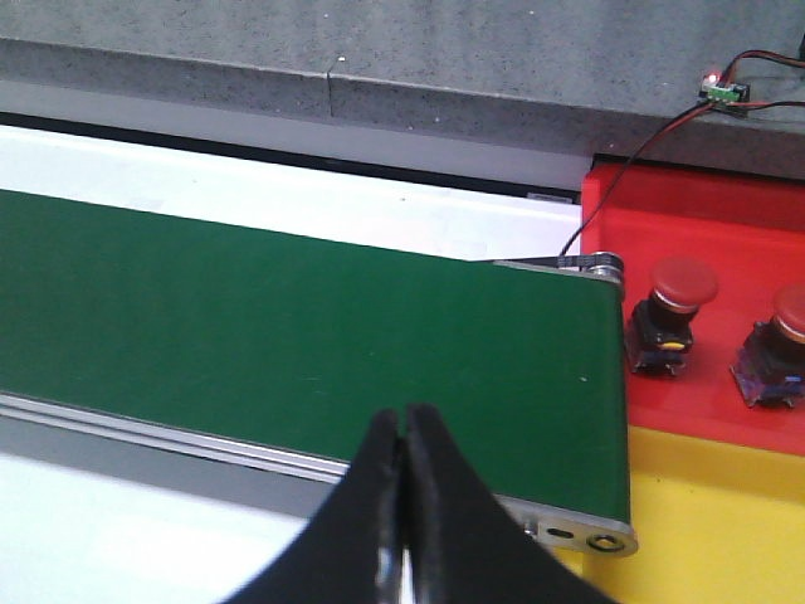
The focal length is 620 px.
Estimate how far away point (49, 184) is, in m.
0.554
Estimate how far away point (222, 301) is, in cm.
36.1
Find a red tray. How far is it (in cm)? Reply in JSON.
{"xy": [742, 225], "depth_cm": 50.9}
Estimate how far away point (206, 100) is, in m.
0.535
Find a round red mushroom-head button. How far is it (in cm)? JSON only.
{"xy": [686, 283], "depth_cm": 35.9}
